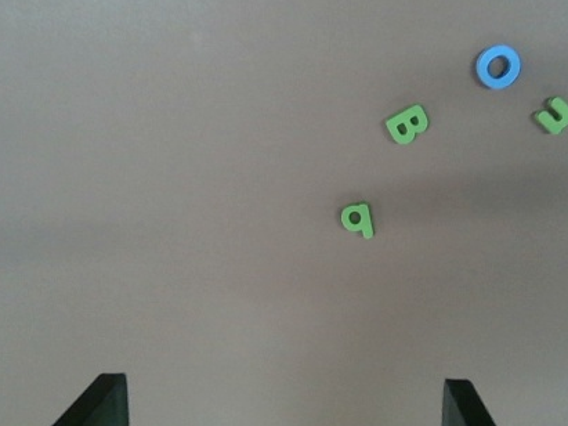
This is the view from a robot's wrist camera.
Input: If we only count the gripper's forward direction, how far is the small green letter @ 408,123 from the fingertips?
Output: It's 280 millimeters.
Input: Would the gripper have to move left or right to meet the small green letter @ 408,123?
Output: Right, I think.
